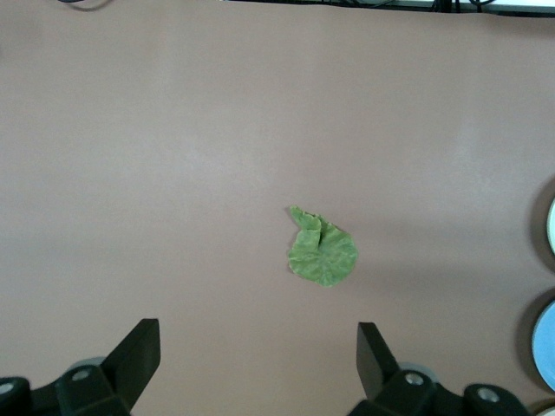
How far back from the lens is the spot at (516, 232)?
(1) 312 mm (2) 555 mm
2

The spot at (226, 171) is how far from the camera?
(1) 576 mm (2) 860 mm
1

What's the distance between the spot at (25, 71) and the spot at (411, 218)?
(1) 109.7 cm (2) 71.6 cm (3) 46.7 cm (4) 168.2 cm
2

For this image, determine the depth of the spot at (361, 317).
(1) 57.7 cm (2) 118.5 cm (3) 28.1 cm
1

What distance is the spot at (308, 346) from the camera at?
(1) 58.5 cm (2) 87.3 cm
1

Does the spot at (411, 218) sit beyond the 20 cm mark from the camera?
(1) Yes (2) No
1

